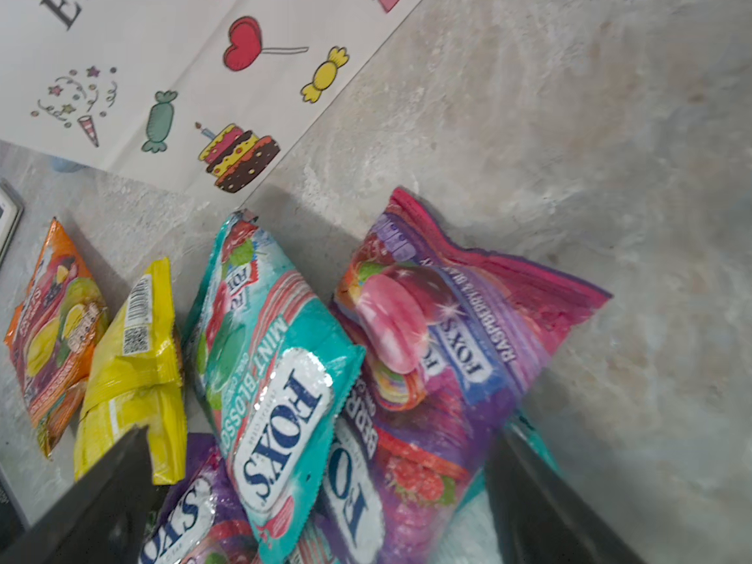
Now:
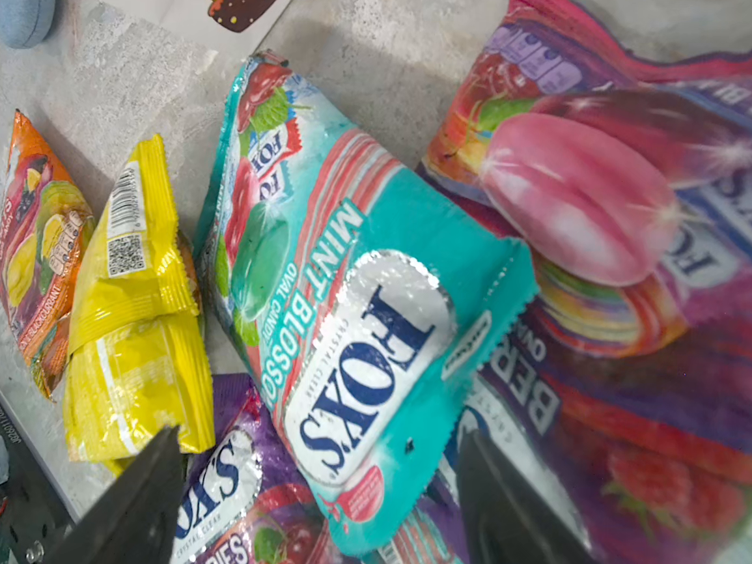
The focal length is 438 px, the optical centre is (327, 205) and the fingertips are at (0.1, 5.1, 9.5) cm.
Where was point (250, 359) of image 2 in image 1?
[214, 419]
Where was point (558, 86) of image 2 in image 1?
[403, 257]
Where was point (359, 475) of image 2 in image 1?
[279, 503]
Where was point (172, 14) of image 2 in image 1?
[191, 187]
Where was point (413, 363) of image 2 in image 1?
[311, 418]
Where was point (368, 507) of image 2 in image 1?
[283, 525]
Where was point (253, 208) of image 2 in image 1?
[226, 314]
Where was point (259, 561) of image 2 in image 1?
out of view
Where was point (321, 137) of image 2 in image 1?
[270, 274]
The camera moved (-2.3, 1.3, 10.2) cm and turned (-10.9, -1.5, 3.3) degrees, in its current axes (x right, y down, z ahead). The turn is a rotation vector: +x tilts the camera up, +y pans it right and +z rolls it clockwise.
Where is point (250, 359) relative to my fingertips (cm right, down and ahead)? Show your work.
Match in image 1: (214, 419)
Lens distortion: small, but non-square pixels can throw off triangulation
Estimated depth ≈ 18.2 cm
Right of the camera ≈ -3.2 cm
Down from the camera ≈ 6.0 cm
From the fingertips = (right, down, depth) - fingertips = (-3.2, 6.0, 18.2) - (0.1, 5.1, 9.5) = (-3.3, 0.9, 8.7) cm
Between the fingers? no
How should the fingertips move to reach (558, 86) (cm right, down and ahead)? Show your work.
Match in image 1: (403, 257)
Lens distortion: small
With the camera's turn undone = (403, 257) rotated by (10.9, 1.5, -3.3) degrees = (415, 169)
Disparity in x = 415 - 558 = -143 px
Pixels from centre = 415 - 327 = 88 px
Depth = (focal length × move right - pixels from centre × move ahead) / disparity = (438 × (-2.3) - 88 × 10.2) / (-143) = (-1007.4 - 897.6) / (-143) = -1905 / (-143) = 13.3 cm
Right of the camera ≈ 7.0 cm
Down from the camera ≈ -3.4 cm
From the fingertips = (right, down, depth) - fingertips = (7.0, -3.4, 13.3) - (0.1, 5.1, 9.5) = (6.9, -8.5, 3.8) cm
Between the fingers? no
